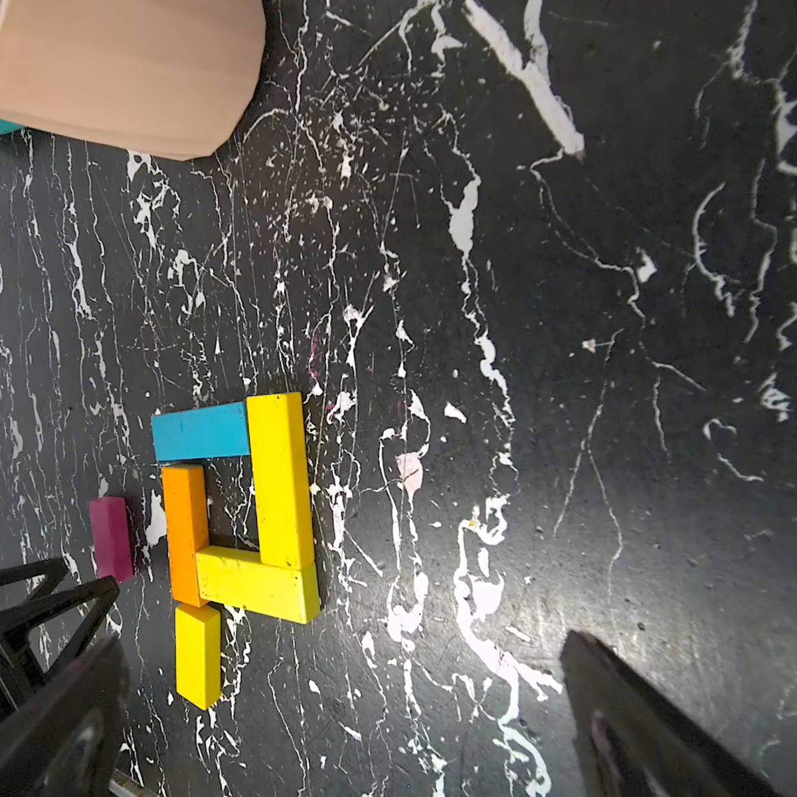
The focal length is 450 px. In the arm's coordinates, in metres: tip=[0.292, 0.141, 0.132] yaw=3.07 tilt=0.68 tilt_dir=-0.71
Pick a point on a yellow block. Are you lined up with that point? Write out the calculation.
Yellow block: at (259, 588)
Where the gripper would land, going straight down: (502, 510)
Gap right in the picture ≈ -0.134 m
Gap up in the picture ≈ -0.063 m
Picture right, in the arm's axes = (cos(yaw), sin(yaw)) = (cos(3.07), sin(3.07)) = (-0.997, 0.072)
Picture up, in the arm's axes = (-sin(yaw), cos(yaw)) = (-0.072, -0.997)
Move = gap right · picture right + gap up · picture up = -0.134 · (-0.997, 0.072) + (-0.063) · (-0.072, -0.997) = (0.138, 0.053) m
Target = tip + move = (0.292, 0.141) + (0.138, 0.053) = (0.430, 0.194) m
Distance to move = √(0.138² + 0.053²) = 0.148 m
Lined up (within 0.02 m)? 0.148 ≥ 0.02, so no
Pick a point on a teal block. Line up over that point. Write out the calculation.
Teal block: at (206, 433)
Where the gripper would land, going straight down: (502, 510)
Gap right in the picture ≈ -0.176 m
Gap up in the picture ≈ 0.019 m
Picture right, in the arm's axes = (cos(yaw), sin(yaw)) = (cos(3.07), sin(3.07)) = (-0.997, 0.072)
Picture up, in the arm's axes = (-sin(yaw), cos(yaw)) = (-0.072, -0.997)
Move = gap right · picture right + gap up · picture up = -0.176 · (-0.997, 0.072) + 0.019 · (-0.072, -0.997) = (0.174, -0.032) m
Target = tip + move = (0.292, 0.141) + (0.174, -0.032) = (0.466, 0.109) m
Distance to move = √(0.174² + (-0.032)²) = 0.177 m
Lined up to begin with (within 0.02 m)? 0.177 ≥ 0.02, so no
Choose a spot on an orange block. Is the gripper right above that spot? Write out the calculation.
Orange block: at (184, 477)
Where the gripper would land, going straight down: (502, 510)
Gap right in the picture ≈ -0.200 m
Gap up in the picture ≈ -0.009 m (measured in the arm's xy plane; from this camera angle, the point appears above the landing spot)
Picture right, in the arm's axes = (cos(yaw), sin(yaw)) = (cos(3.07), sin(3.07)) = (-0.997, 0.072)
Picture up, in the arm's axes = (-sin(yaw), cos(yaw)) = (-0.072, -0.997)
Move = gap right · picture right + gap up · picture up = -0.200 · (-0.997, 0.072) + (-0.009) · (-0.072, -0.997) = (0.200, -0.005) m
Target = tip + move = (0.292, 0.141) + (0.200, -0.005) = (0.492, 0.136) m
Distance to move = √(0.200² + (-0.005)²) = 0.200 m
Lined up (within 0.02 m)? 0.200 ≥ 0.02, so no
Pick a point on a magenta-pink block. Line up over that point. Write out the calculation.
Magenta-pink block: at (109, 519)
Where the gripper would land, going straight down: (502, 510)
Gap right in the picture ≈ -0.293 m
Gap up in the picture ≈ -0.052 m
Picture right, in the arm's axes = (cos(yaw), sin(yaw)) = (cos(3.07), sin(3.07)) = (-0.997, 0.072)
Picture up, in the arm's axes = (-sin(yaw), cos(yaw)) = (-0.072, -0.997)
Move = gap right · picture right + gap up · picture up = -0.293 · (-0.997, 0.072) + (-0.052) · (-0.072, -0.997) = (0.296, 0.031) m
Target = tip + move = (0.292, 0.141) + (0.296, 0.031) = (0.588, 0.172) m
Distance to move = √(0.296² + 0.031²) = 0.298 m
Lined up to begin with (within 0.02 m)? 0.298 ≥ 0.02, so no
